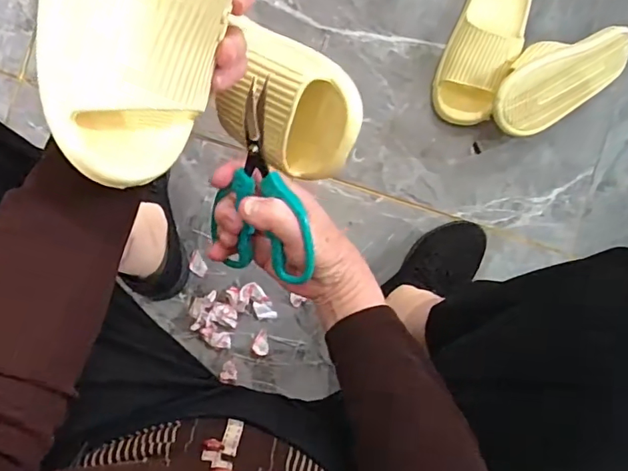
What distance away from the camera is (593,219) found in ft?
2.362

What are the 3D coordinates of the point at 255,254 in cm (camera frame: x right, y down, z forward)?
(-4.7, 1.5, 40.8)

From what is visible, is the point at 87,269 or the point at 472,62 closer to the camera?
the point at 87,269

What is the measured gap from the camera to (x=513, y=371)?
15.91 inches

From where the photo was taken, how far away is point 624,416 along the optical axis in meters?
0.348

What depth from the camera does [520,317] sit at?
41.1 centimetres

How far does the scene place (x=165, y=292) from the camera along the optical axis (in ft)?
2.109

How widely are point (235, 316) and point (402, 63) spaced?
0.419 meters

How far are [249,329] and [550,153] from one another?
500mm

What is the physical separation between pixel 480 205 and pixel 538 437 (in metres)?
0.396

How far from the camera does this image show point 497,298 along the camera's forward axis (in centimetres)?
43.9

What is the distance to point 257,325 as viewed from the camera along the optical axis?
68.0 cm

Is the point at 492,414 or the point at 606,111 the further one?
the point at 606,111

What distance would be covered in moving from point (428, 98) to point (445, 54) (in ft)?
0.215

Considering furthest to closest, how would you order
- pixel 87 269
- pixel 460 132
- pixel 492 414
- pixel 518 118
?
pixel 460 132
pixel 518 118
pixel 492 414
pixel 87 269

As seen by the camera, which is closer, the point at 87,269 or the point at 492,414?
the point at 87,269

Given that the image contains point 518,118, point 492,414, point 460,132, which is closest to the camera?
point 492,414

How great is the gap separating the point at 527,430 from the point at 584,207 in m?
0.452

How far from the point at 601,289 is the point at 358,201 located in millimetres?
372

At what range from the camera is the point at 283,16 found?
26.81 inches

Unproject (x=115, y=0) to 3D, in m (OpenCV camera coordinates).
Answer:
(-0.097, -0.116, 0.250)

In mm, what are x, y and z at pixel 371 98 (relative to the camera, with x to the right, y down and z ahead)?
(81, -192, 691)

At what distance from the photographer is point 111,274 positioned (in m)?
0.324
